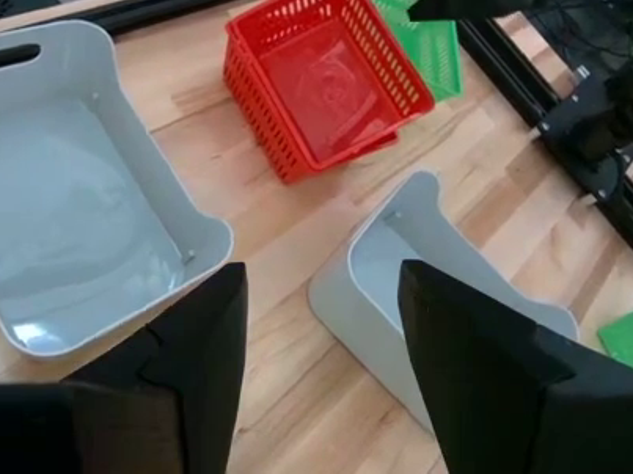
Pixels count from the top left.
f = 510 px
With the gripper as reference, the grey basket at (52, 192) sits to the left.
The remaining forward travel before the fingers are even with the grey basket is 9.7 inches.
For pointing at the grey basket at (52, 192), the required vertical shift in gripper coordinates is down.
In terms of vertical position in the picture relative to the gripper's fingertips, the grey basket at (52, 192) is further up.
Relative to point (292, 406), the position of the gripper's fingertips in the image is higher.
